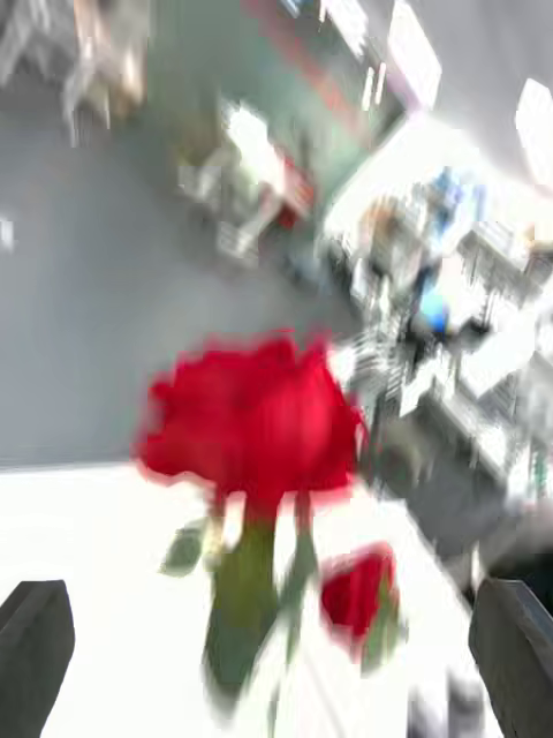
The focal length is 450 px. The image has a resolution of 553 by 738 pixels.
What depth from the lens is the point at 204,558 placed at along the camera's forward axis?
0.585 metres

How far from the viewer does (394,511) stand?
0.788 metres

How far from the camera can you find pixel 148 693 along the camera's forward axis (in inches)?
16.96

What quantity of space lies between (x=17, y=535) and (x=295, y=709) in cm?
37.5

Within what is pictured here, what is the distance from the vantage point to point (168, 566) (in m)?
0.542

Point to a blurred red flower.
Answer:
(254,416)

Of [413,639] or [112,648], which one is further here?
[413,639]

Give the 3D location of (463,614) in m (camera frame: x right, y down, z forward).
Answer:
(0.308, 0.398, 0.727)

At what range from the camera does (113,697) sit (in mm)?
410

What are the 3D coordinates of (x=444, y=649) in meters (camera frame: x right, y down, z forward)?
(0.278, 0.458, 0.730)

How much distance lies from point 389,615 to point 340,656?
0.475ft

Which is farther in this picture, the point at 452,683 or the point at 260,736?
the point at 452,683

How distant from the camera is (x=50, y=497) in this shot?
50.0 cm

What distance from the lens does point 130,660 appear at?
441mm

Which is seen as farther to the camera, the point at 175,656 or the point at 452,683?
the point at 452,683

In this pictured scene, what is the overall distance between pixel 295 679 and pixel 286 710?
41 mm

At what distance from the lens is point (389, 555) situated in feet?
2.191

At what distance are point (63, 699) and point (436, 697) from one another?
1.889 feet
